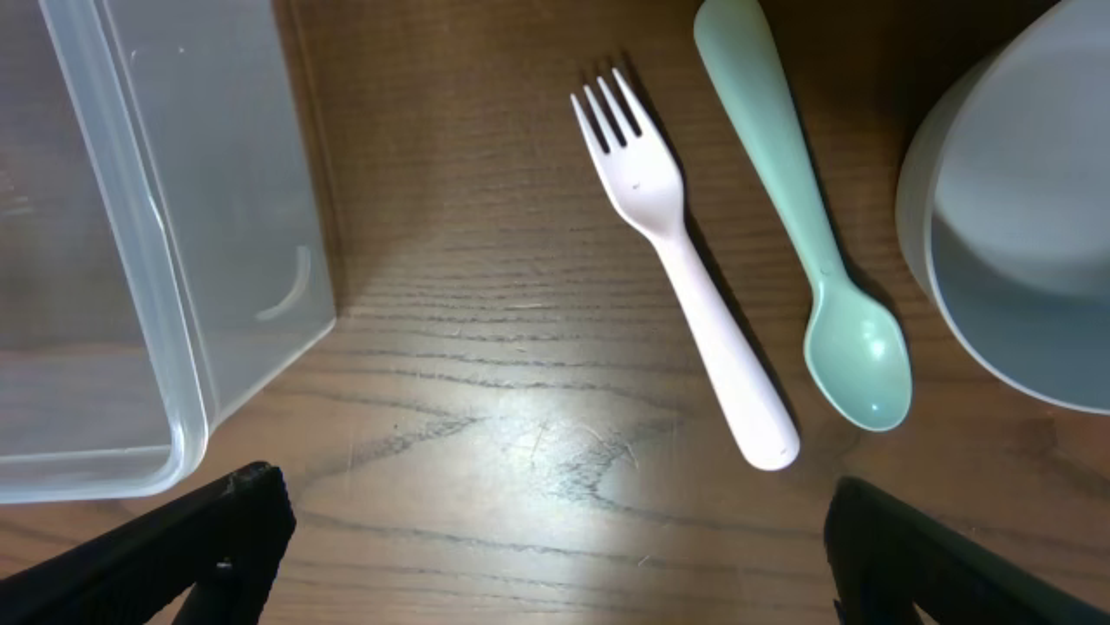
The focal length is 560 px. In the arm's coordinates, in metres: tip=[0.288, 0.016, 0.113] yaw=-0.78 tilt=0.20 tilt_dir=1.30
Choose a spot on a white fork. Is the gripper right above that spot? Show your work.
White fork: pixel (637, 171)
Going straight down, the gripper lands at: (584, 318)
Gap right in the picture ≈ 0.018 m
Gap up in the picture ≈ 0.056 m
Picture right, in the arm's axes = (cos(yaw), sin(yaw)) = (cos(-0.78), sin(-0.78)) = (0.711, -0.703)
Picture up, in the arm's axes = (-sin(yaw), cos(yaw)) = (0.703, 0.711)
Move = gap right × picture right + gap up × picture up = 0.018 × (0.711, -0.703) + 0.056 × (0.703, 0.711) = (0.052, 0.027) m
New position = tip + move = (0.288, 0.016) + (0.052, 0.027) = (0.340, 0.043) m
Distance to move = √(0.052² + 0.027²) = 0.059 m
Lined up (within 0.02 m)? 0.059 ≥ 0.02, so no
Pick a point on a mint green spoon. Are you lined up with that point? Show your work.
Mint green spoon: pixel (857, 358)
Going straight down, the gripper lands at: (584, 318)
Gap right in the picture ≈ 0.099 m
Gap up in the picture ≈ -0.009 m
Picture right, in the arm's axes = (cos(yaw), sin(yaw)) = (cos(-0.78), sin(-0.78)) = (0.711, -0.703)
Picture up, in the arm's axes = (-sin(yaw), cos(yaw)) = (0.703, 0.711)
Move = gap right × picture right + gap up × picture up = 0.099 × (0.711, -0.703) + (-0.009) × (0.703, 0.711) = (0.064, -0.076) m
New position = tip + move = (0.288, 0.016) + (0.064, -0.076) = (0.352, -0.060) m
Distance to move = √(0.064² + (-0.076)²) = 0.099 m
Lined up (within 0.02 m)? 0.099 ≥ 0.02, so no
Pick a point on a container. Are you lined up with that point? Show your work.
Container: pixel (1003, 184)
Going straight down, the gripper lands at: (584, 318)
Gap right in the picture ≈ 0.139 m
Gap up in the picture ≈ 0.052 m
Picture right, in the arm's axes = (cos(yaw), sin(yaw)) = (cos(-0.78), sin(-0.78)) = (0.711, -0.703)
Picture up, in the arm's axes = (-sin(yaw), cos(yaw)) = (0.703, 0.711)
Move = gap right × picture right + gap up × picture up = 0.139 × (0.711, -0.703) + 0.052 × (0.703, 0.711) = (0.135, -0.061) m
New position = tip + move = (0.288, 0.016) + (0.135, -0.061) = (0.423, -0.045) m
Distance to move = √(0.135² + (-0.061)²) = 0.148 m
Lined up (within 0.02 m)? 0.148 ≥ 0.02, so no
